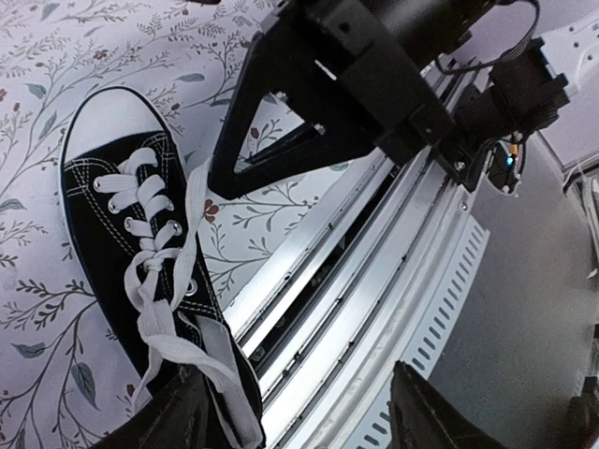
- In the camera image, does the white toe cap @ (115, 112) fail to be on the gripper's right?
= yes
- From the camera's perspective, if the gripper moves sideways to knock the shoe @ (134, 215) aside, is the gripper side closest to the shoe its right or left?
= left
- Which way should the white toe cap @ (115, 112) slide to get closer to the centre of the photo, right or left?
= right
- If someone wants to set a spoon beside the shoe on the same side as the gripper, which side, right or left, in the camera's view should they use?
= right
